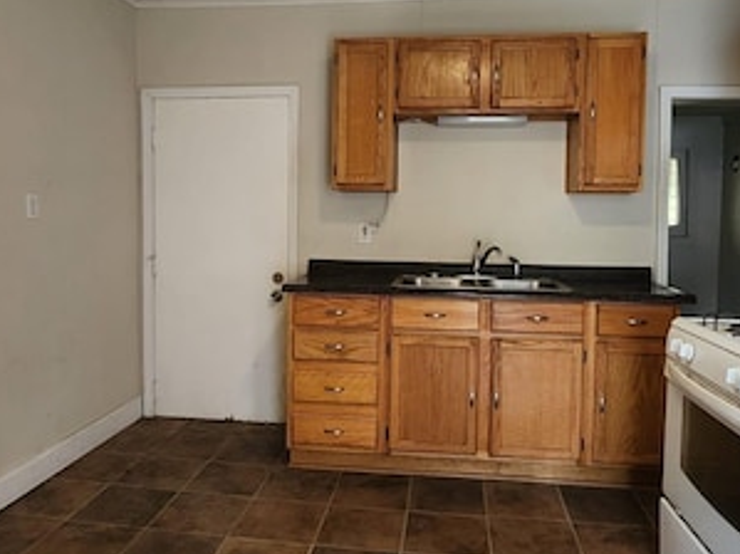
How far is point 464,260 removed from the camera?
352 cm

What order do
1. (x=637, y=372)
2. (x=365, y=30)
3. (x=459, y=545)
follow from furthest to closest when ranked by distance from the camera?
(x=365, y=30)
(x=637, y=372)
(x=459, y=545)

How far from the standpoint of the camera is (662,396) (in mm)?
2924

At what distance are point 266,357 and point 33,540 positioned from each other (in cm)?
156

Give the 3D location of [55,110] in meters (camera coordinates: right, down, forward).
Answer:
(-1.48, -0.79, 2.91)

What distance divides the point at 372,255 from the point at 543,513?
160cm

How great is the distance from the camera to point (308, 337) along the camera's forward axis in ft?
10.2

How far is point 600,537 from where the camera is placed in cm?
254

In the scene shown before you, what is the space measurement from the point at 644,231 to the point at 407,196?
1.30 metres

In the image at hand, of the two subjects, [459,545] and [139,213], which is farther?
[139,213]

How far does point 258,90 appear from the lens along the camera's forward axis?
358 centimetres

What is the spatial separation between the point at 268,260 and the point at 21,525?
1768mm

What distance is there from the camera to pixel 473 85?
3154mm

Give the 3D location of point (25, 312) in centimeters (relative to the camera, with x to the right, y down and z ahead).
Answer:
(-152, 15, 277)

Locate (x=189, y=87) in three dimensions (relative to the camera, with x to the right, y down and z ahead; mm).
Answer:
(-1066, -1122, 3638)

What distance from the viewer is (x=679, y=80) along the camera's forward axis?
331 cm

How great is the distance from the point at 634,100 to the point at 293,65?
6.05ft

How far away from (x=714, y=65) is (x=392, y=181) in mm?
1802

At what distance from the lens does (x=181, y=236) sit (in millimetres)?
3717

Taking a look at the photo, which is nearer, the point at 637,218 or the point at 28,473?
the point at 28,473

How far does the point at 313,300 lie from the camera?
3.10 metres

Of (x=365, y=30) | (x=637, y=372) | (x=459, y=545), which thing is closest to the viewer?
(x=459, y=545)

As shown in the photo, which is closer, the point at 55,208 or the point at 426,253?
the point at 55,208
